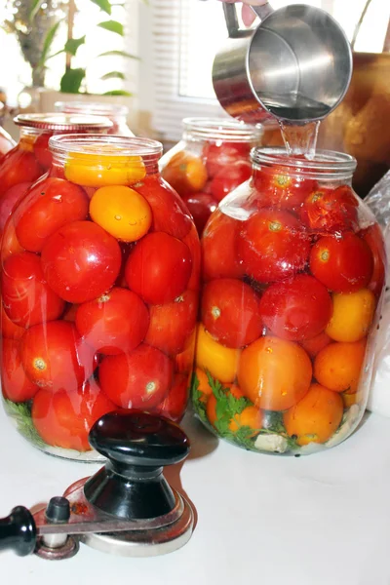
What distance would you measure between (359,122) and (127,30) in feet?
4.89

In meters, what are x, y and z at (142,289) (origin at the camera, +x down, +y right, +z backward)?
(0.00, -0.04, -0.61)

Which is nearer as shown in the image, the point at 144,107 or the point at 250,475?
the point at 250,475

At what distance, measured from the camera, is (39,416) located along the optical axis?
642 millimetres

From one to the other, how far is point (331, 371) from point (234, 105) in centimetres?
33

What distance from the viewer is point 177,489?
0.63 metres

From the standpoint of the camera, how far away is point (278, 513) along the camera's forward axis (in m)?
0.61

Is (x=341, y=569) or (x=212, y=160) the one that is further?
(x=212, y=160)

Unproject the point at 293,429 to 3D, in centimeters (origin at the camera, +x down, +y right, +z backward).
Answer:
(13, 10, -68)

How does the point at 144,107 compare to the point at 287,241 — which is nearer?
the point at 287,241

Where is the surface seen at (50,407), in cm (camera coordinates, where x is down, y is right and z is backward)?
(10, -13, -63)

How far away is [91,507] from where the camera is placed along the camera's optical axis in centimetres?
55

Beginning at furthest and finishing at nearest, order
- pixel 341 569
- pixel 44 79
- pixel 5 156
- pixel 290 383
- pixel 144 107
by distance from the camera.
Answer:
pixel 144 107 → pixel 44 79 → pixel 5 156 → pixel 290 383 → pixel 341 569

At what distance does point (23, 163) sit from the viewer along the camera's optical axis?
0.78m

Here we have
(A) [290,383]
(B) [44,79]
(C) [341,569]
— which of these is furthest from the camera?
(B) [44,79]

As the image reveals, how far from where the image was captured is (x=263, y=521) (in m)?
0.60

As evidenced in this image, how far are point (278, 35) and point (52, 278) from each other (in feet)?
1.26

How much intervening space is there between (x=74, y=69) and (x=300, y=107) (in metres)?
1.13

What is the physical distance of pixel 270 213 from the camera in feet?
2.16

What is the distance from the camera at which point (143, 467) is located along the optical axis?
1.79 ft

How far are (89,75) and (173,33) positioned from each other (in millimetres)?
306

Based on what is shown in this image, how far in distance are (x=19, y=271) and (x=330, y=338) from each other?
0.30 m

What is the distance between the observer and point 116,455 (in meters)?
0.54
